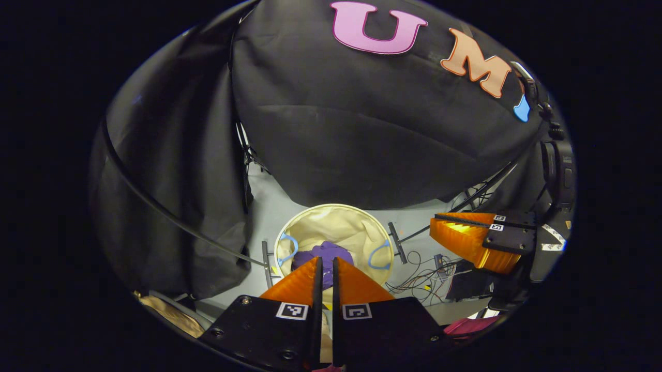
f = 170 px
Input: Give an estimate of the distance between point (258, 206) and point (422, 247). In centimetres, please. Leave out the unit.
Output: 93
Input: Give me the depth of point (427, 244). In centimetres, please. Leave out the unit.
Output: 79
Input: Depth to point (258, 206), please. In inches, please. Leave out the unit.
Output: 31
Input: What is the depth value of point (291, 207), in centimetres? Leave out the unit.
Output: 79
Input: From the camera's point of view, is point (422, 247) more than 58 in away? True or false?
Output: False.
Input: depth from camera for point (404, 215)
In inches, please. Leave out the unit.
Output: 32
